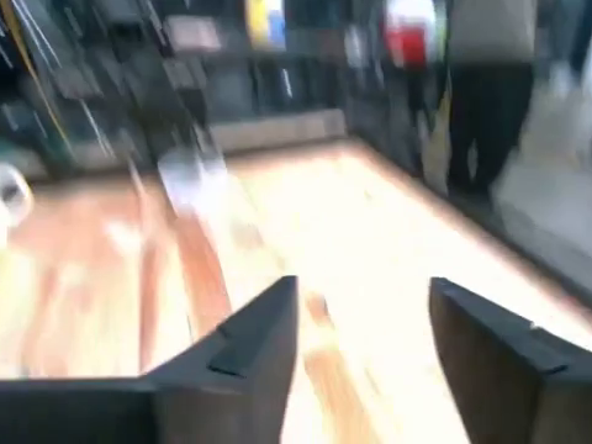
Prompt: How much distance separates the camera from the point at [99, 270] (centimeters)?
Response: Around 48 centimeters

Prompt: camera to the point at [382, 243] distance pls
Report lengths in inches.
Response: Around 19 inches

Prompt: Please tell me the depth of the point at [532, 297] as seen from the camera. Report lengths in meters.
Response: Around 0.39 meters

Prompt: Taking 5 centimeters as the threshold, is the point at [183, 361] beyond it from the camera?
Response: Yep

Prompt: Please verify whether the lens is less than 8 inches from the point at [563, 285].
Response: Nope

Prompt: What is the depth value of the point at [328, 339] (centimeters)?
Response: Around 36 centimeters

